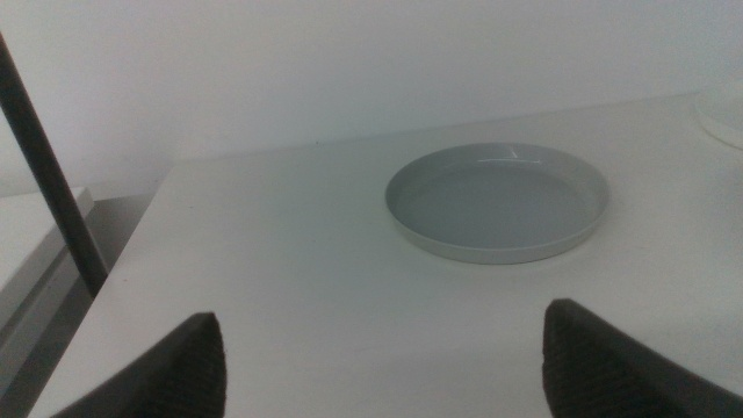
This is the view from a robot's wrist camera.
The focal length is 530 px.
[INFO] sideways and up-down fingertip shift to the dark pole: Left by 0.253 metres / up by 0.004 metres.
[INFO] the dark pole forward offset from the gripper tips along the approach axis: 0.273 metres.
